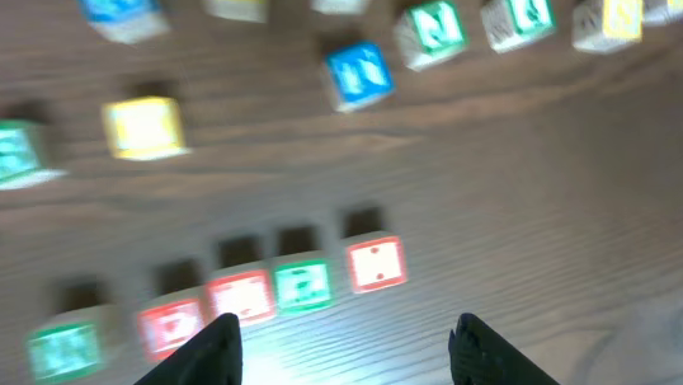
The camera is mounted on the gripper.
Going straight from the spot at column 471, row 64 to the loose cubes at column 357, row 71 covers 10 cm.
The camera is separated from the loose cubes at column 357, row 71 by 25 cm.
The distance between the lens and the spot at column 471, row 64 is 29 cm.
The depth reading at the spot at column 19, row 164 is 22 cm.
